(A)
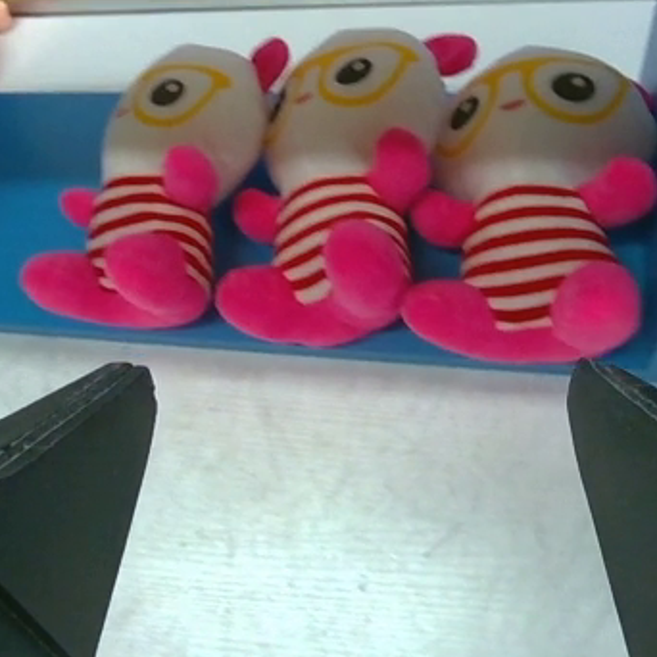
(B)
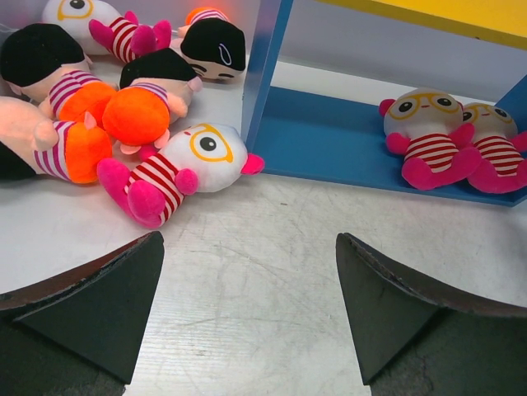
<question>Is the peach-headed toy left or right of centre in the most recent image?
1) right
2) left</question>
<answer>2) left</answer>
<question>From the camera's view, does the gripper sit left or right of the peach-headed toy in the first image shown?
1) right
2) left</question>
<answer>2) left</answer>
